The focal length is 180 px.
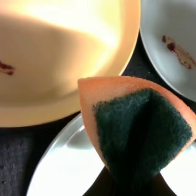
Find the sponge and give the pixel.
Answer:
(139, 128)

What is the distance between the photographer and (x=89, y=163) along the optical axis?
160mm

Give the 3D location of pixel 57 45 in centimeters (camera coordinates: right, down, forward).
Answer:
(-3.2, -4.3, 15.3)

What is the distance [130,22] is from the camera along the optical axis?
15.5cm

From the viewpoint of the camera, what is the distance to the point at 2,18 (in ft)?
0.468

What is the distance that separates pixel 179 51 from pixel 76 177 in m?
0.158

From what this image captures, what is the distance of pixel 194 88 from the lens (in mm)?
175

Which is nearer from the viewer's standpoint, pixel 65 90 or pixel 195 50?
pixel 65 90

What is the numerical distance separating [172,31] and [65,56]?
110 millimetres

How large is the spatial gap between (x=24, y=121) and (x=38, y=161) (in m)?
0.039

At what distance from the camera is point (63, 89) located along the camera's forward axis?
0.503ft

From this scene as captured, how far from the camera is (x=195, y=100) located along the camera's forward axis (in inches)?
6.46

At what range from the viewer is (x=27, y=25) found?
0.147 metres

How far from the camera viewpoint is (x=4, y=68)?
5.62 inches

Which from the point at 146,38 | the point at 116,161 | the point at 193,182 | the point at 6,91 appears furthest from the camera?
the point at 193,182

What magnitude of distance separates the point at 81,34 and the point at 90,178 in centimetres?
12.6

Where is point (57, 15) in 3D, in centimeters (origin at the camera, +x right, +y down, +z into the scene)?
(-3.2, -6.7, 15.1)
